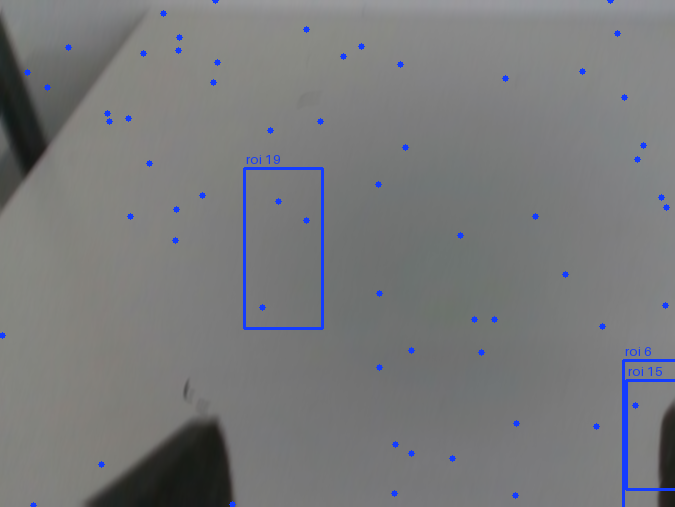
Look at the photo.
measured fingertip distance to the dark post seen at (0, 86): 38.7 centimeters
